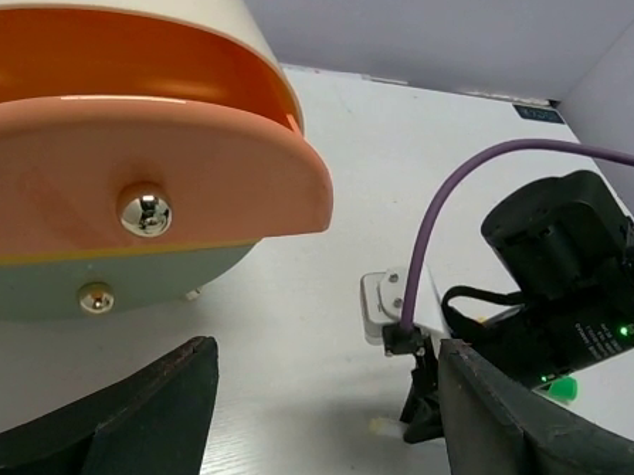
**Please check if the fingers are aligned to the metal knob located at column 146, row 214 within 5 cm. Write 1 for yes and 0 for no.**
0

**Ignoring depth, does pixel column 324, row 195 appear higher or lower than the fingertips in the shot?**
higher

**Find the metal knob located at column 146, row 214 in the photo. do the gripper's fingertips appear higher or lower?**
lower

